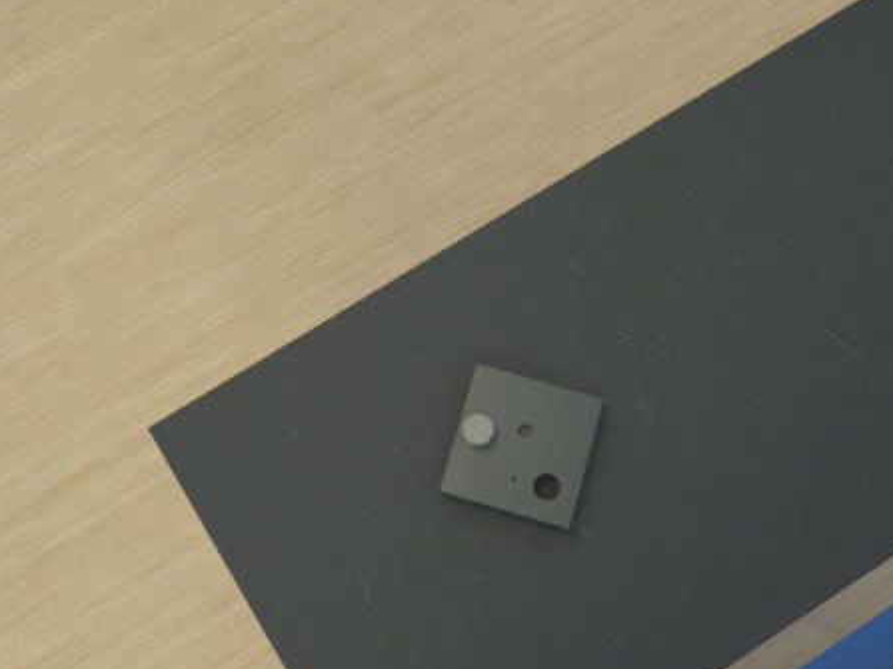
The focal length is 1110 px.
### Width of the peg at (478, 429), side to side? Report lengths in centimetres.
3.1

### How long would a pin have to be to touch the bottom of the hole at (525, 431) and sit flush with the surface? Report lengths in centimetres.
1.0

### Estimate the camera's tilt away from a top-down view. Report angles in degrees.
14

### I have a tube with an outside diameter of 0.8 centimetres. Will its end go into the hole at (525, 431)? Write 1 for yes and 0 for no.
1

